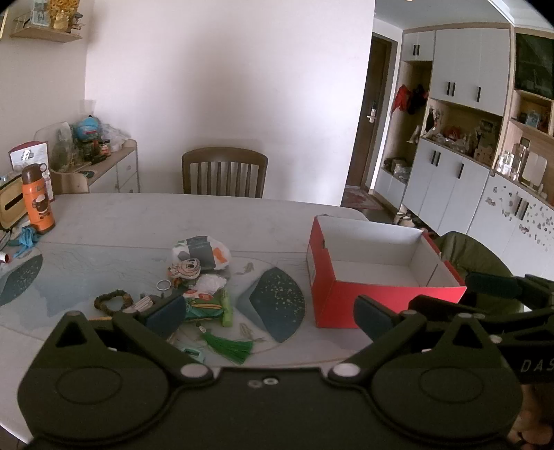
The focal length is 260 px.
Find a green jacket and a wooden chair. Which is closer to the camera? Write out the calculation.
Green jacket: pixel (474, 260), depth ≈ 67.4 cm
Wooden chair: pixel (225, 171), depth ≈ 133.7 cm
Depths: 67.4 < 133.7
Closer to the camera: green jacket
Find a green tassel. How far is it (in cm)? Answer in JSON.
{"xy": [230, 348], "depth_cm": 34.7}
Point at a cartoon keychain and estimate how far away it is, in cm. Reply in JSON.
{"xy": [185, 270], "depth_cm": 41.3}
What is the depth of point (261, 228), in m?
0.661
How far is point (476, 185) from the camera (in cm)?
156.9
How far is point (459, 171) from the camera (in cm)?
173.9
